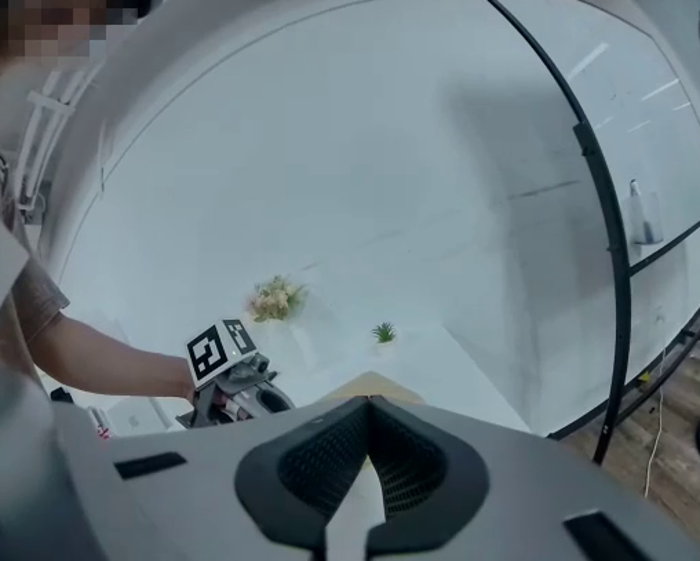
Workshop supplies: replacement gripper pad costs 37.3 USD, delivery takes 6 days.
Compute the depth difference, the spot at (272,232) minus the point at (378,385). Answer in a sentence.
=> Along the depth axis, the spot at (272,232) lies beyond the point at (378,385) by 13.1 inches.
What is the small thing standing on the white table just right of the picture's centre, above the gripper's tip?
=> It is a small green potted plant with spiky leaves.
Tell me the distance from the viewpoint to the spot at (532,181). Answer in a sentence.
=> Measured from the camera, the spot at (532,181) is 19.9 inches away.
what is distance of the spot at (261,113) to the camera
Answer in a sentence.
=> The camera's distance to the spot at (261,113) comes out to 25.5 inches.
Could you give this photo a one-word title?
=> Robotics
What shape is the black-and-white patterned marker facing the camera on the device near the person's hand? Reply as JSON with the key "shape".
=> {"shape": "square"}
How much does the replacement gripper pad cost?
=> 37.3 USD
